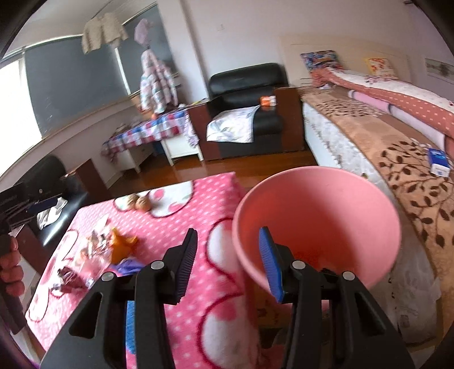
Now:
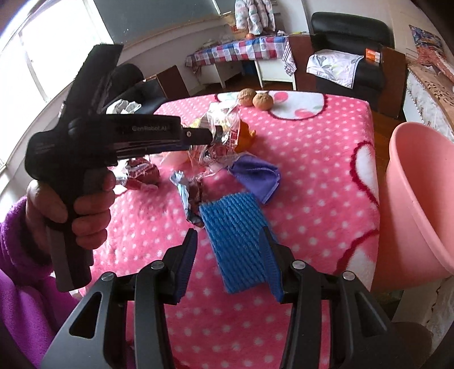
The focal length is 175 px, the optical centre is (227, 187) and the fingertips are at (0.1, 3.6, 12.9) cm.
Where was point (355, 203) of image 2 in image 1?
[206, 280]
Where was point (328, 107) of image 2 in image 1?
[196, 193]
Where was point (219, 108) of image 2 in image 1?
[106, 220]
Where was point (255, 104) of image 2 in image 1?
[139, 208]
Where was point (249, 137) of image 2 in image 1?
[129, 245]
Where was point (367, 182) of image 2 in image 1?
[215, 259]
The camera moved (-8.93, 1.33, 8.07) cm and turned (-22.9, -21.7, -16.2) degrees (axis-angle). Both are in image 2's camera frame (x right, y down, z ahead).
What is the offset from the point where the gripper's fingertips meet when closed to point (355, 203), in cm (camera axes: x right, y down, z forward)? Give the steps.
Same point in image 1: (206, 280)
Lens distortion: too large to triangulate
Depth by eye ≈ 13.5 cm
Right of the camera ≈ 12.2 cm
Down from the camera ≈ 1.6 cm
From the fingertips = (right, down, depth) - fingertips = (12.2, 1.6, 13.5) - (0.1, 3.6, 12.9) = (12.1, -2.0, 0.6) cm
Would the fingertips close on that exact spot? no
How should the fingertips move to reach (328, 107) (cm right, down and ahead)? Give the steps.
Same point in image 1: (196, 193)
Lens distortion: too large to triangulate
Depth by eye ≈ 24.0 cm
Right of the camera ≈ 17.2 cm
Down from the camera ≈ -13.6 cm
From the fingertips = (right, down, depth) - fingertips = (17.2, -13.6, 24.0) - (0.1, 3.6, 12.9) = (17.1, -17.2, 11.1) cm
Would the fingertips close on that exact spot? no
